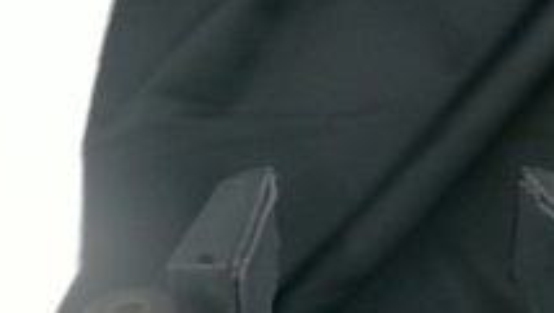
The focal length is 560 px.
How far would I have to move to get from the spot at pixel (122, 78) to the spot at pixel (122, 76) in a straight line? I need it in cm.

0.1 centimeters

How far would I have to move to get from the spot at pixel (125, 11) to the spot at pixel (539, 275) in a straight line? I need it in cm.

14.4 centimeters

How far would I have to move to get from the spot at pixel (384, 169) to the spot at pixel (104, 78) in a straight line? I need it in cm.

8.6 centimeters

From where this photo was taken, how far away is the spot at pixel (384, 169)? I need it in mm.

127 millimeters

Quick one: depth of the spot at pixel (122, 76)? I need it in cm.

16.6 centimeters

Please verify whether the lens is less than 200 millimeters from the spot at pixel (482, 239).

yes

